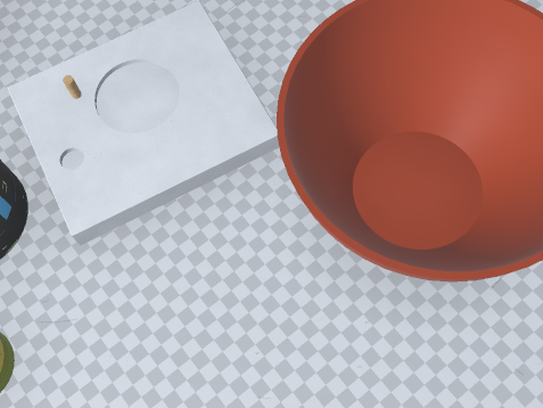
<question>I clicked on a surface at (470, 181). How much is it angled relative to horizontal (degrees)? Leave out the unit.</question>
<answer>0</answer>
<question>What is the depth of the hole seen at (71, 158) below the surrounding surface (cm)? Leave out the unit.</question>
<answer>0.4</answer>
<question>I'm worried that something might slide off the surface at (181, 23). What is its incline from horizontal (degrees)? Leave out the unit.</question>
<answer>0</answer>
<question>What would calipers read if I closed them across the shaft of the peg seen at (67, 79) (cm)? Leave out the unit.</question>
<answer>0.6</answer>
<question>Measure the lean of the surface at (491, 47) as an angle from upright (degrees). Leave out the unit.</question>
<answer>22</answer>
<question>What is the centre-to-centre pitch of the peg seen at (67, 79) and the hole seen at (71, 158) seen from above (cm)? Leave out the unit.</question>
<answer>4.5</answer>
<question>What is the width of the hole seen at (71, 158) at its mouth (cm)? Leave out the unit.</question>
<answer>1.5</answer>
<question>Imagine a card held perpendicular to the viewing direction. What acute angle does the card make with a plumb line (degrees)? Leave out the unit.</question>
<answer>68</answer>
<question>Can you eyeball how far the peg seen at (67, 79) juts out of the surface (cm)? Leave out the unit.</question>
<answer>1.7</answer>
